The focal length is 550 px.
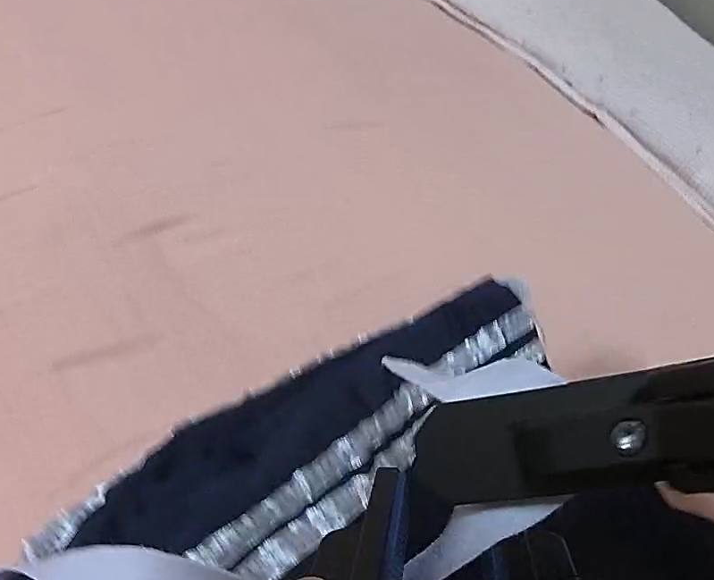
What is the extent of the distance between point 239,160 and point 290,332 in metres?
0.120

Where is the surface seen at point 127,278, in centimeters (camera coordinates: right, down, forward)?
(-10.6, -0.7, 24.1)

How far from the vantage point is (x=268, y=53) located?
0.402 metres

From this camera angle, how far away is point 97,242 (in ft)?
0.815

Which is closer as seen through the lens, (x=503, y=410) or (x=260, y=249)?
(x=503, y=410)

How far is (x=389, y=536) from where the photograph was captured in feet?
0.290

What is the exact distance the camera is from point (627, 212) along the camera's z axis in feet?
1.339

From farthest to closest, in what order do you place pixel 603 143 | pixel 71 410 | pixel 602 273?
pixel 603 143, pixel 602 273, pixel 71 410

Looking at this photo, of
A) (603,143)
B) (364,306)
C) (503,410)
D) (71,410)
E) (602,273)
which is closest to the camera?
(503,410)

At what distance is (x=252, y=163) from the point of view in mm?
313

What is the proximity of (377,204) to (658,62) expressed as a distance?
455 millimetres

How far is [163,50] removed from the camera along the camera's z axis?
36.8cm

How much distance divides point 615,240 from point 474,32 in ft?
1.031

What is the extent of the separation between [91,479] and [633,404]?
0.608ft

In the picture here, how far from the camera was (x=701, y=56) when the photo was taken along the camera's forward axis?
57.0 cm

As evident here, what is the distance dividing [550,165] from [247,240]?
259 millimetres

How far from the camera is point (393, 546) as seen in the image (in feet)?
0.285

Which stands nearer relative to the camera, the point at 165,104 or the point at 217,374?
the point at 217,374

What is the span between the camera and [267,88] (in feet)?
1.210

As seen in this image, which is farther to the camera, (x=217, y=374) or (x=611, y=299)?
(x=611, y=299)

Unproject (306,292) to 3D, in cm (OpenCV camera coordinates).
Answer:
(-2.4, 0.1, 26.5)

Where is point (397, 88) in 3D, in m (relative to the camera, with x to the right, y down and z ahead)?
(0.028, -0.159, 0.418)

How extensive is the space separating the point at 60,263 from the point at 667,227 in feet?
1.449
